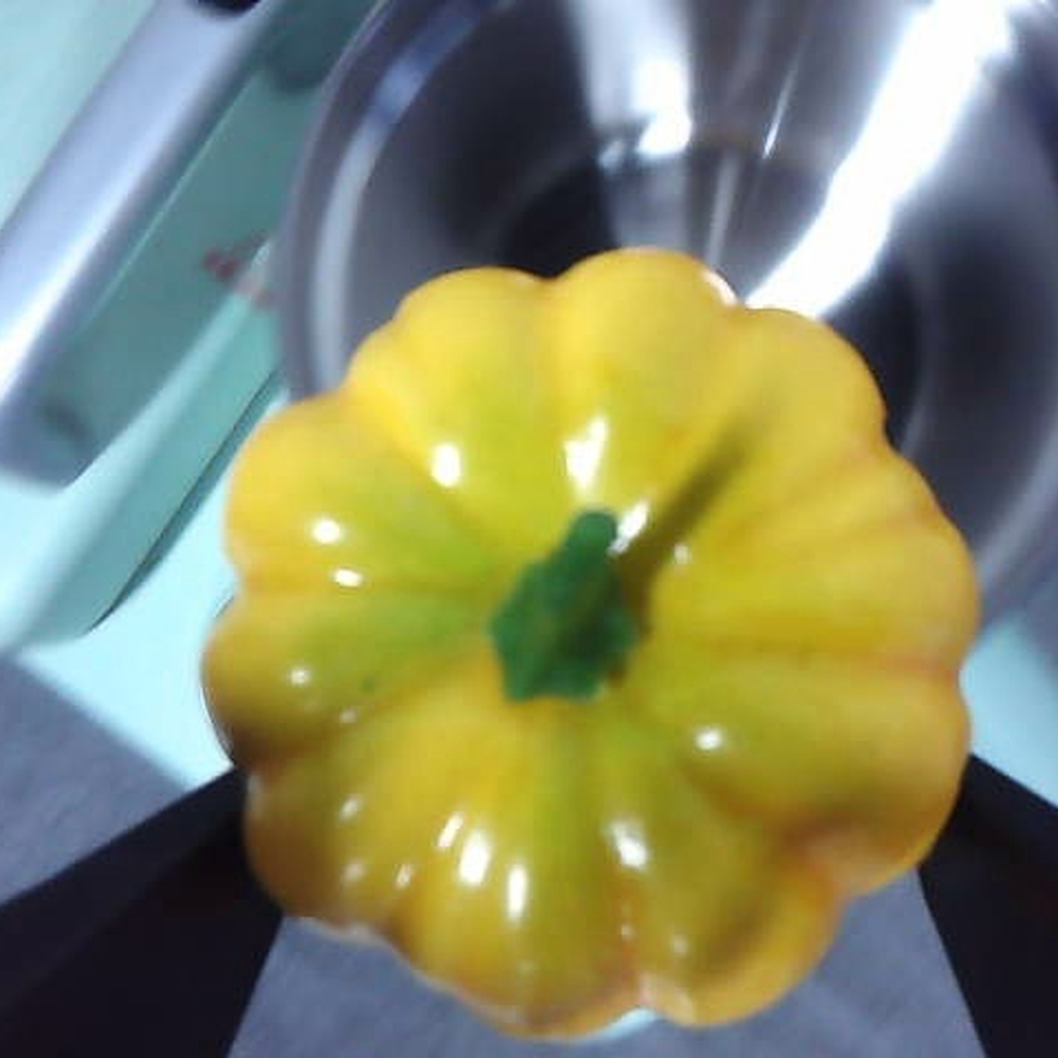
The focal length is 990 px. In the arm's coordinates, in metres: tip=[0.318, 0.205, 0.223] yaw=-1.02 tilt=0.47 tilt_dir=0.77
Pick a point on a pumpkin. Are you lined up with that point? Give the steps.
Pumpkin: at (589, 629)
Going straight down, the gripper lands at: (611, 764)
Error right in the image: about 0.001 m
Error up in the image: about 0.017 m
Image right, in the arm's axes = (cos(yaw), sin(yaw)) = (cos(-1.02), sin(-1.02)) = (0.523, -0.852)
Image up, in the arm's axes = (-sin(yaw), cos(yaw)) = (0.852, 0.523)
Move = error right * image right + error up * image up = 0.001 * (0.523, -0.852) + 0.017 * (0.852, 0.523) = (0.015, 0.008) m
Target = tip + move = (0.318, 0.205) + (0.015, 0.008) = (0.333, 0.213) m
Length of the move = sqrt(0.015^2 + 0.008^2) = 0.017 m
Lined up (within 0.02 m)? 0.017 < 0.02, so yes
